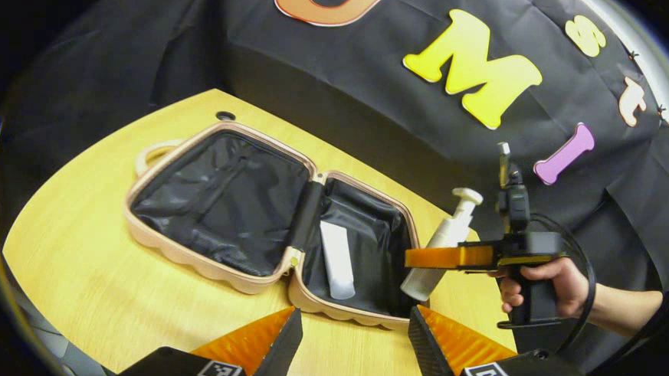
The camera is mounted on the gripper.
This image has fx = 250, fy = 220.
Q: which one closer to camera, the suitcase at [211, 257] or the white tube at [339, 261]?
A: suitcase
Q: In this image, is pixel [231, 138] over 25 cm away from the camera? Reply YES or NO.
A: YES
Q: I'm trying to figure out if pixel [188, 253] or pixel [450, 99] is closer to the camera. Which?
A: pixel [188, 253]
